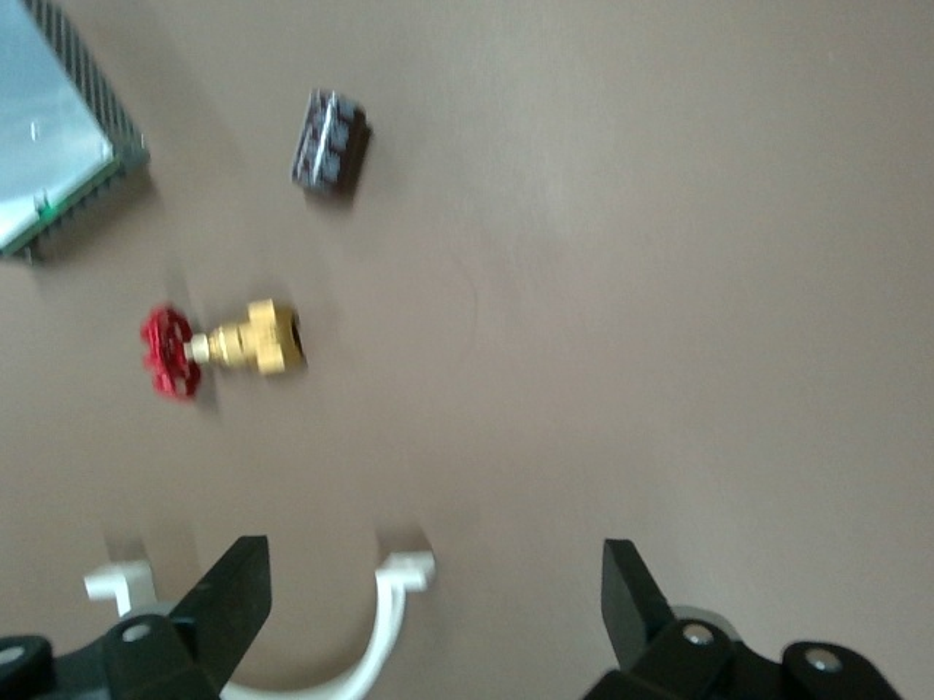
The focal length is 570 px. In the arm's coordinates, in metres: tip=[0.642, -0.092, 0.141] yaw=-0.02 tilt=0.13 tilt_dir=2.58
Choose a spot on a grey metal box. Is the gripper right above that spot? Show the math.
Grey metal box: at (51, 139)
Going straight down, the gripper lands at: (484, 464)
Offset right in the image ≈ -0.222 m
Offset up in the image ≈ 0.179 m
Image right, in the arm's axes = (cos(yaw), sin(yaw)) = (cos(-0.02), sin(-0.02)) = (1.000, -0.020)
Image up, in the arm's axes = (-sin(yaw), cos(yaw)) = (0.020, 1.000)
Move = offset right × image right + offset up × image up = -0.222 × (1.000, -0.020) + 0.179 × (0.020, 1.000) = (-0.218, 0.183) m
New position = tip + move = (0.642, -0.092) + (-0.218, 0.183) = (0.424, 0.091) m
Distance to move = √((-0.218)² + 0.183²) = 0.285 m
Lined up (within 0.02 m)? 0.285 ≥ 0.02, so no
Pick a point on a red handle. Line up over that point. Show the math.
Red handle: at (170, 352)
Going straight down, the gripper lands at: (484, 464)
Offset right in the image ≈ -0.161 m
Offset up in the image ≈ 0.066 m
Image right, in the arm's axes = (cos(yaw), sin(yaw)) = (cos(-0.02), sin(-0.02)) = (1.000, -0.020)
Image up, in the arm's axes = (-sin(yaw), cos(yaw)) = (0.020, 1.000)
Move = offset right × image right + offset up × image up = -0.161 × (1.000, -0.020) + 0.066 × (0.020, 1.000) = (-0.160, 0.069) m
New position = tip + move = (0.642, -0.092) + (-0.160, 0.069) = (0.482, -0.023) m
Distance to move = √((-0.160)² + 0.069²) = 0.174 m
Lined up before the move (within 0.02 m)? 0.174 ≥ 0.02, so no
